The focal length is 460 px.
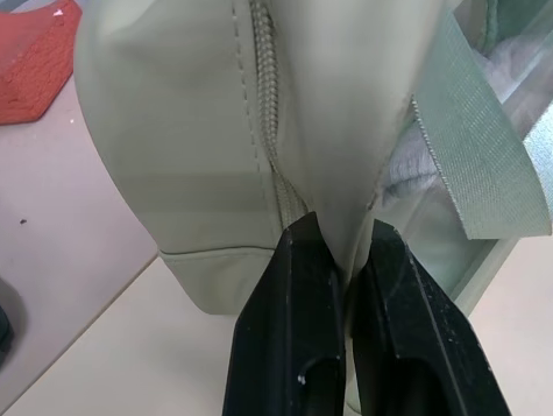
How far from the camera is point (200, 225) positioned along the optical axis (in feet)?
0.40

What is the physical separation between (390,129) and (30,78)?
0.36 m

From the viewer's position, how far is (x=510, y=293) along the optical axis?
200 mm

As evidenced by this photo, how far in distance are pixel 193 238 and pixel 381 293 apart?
72 mm

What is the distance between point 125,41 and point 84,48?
0.01m

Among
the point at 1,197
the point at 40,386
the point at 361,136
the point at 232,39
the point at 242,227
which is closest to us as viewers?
the point at 361,136

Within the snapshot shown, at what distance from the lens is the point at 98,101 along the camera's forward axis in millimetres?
98

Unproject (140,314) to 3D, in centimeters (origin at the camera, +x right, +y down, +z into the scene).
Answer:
(-6.7, 5.3, 23.1)

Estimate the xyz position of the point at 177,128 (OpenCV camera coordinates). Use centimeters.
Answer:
(-2.1, -1.7, 10.0)

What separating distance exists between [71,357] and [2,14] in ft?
1.06

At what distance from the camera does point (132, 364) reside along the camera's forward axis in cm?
21.6

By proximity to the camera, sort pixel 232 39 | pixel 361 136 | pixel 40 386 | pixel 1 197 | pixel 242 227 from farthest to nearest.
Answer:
pixel 1 197, pixel 40 386, pixel 242 227, pixel 232 39, pixel 361 136

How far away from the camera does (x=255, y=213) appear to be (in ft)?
0.38

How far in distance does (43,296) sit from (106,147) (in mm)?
183

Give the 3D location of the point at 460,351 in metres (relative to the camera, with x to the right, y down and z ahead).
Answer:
(0.025, 0.019, 0.061)

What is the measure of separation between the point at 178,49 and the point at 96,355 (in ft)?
0.60

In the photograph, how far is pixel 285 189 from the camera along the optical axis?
107 millimetres

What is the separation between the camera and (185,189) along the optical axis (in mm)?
112

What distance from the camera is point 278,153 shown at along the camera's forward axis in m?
0.10

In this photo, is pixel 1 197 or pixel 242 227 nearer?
pixel 242 227

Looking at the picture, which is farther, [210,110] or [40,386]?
[40,386]

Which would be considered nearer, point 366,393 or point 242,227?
point 366,393

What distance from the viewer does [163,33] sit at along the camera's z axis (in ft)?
0.28
